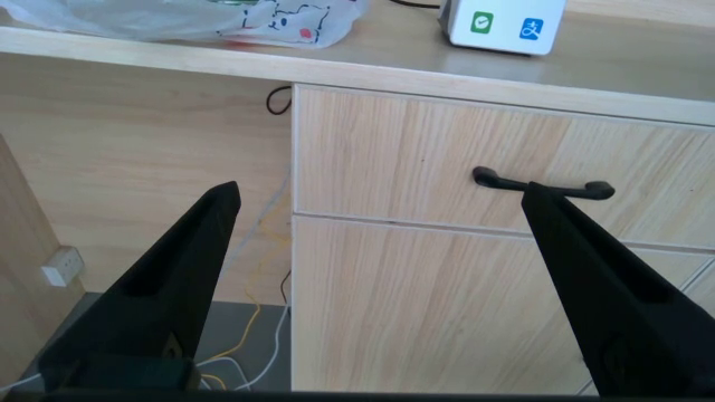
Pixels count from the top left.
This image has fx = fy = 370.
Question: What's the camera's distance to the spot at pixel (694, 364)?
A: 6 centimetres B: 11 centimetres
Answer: A

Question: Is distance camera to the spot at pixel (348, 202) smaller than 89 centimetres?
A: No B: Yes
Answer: B

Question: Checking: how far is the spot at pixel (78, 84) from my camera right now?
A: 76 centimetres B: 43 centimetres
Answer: A

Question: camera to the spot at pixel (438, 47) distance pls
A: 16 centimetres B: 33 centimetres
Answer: B

